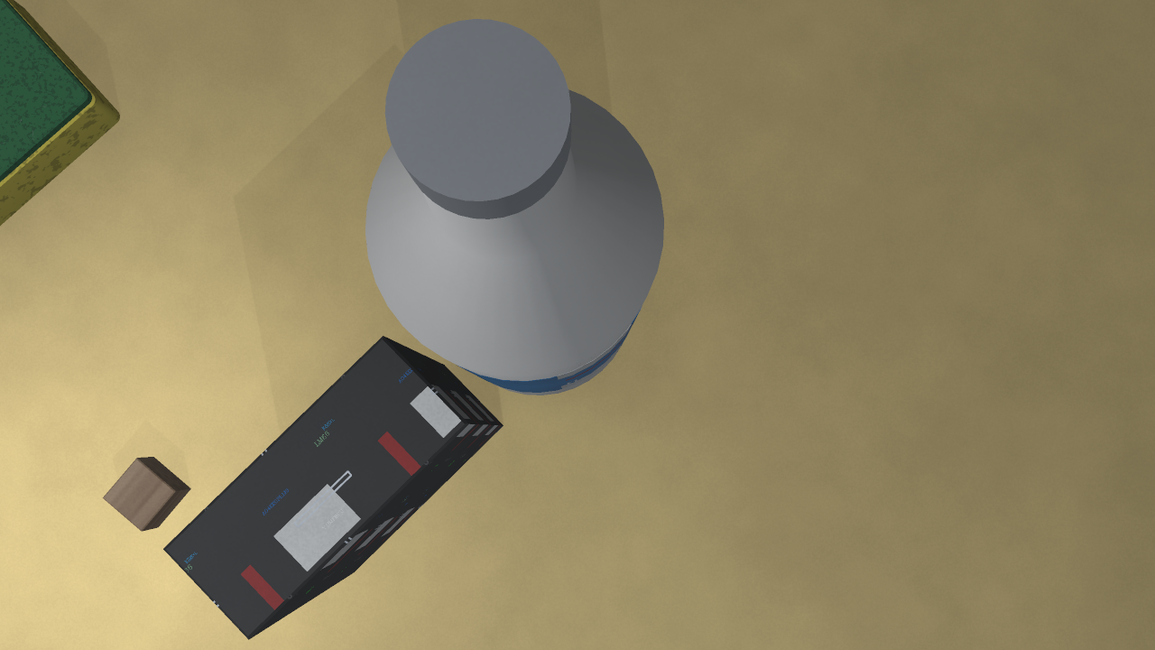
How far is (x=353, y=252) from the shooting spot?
0.502 meters

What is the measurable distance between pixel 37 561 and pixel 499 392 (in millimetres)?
195

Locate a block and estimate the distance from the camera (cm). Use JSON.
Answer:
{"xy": [146, 493], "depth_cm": 47.4}

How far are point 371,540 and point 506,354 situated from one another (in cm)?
13.7

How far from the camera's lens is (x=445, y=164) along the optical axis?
0.653 feet

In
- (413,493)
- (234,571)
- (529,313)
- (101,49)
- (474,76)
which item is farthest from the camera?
(101,49)

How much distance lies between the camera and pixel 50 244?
0.502 metres

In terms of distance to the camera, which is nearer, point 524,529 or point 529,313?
point 529,313

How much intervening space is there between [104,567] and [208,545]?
0.182 meters

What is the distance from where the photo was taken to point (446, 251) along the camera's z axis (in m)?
0.267

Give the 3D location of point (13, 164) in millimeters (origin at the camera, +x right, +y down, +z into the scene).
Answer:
(-214, -61, 469)

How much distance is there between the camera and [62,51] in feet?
1.648

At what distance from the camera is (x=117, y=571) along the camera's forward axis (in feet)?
1.611

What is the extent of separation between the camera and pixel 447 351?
30.8cm

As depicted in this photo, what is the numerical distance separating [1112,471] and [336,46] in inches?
14.07

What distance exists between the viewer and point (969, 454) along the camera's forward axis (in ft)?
1.622

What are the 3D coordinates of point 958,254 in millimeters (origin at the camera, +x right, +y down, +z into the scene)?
(154, -29, 501)

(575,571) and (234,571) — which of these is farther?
(575,571)
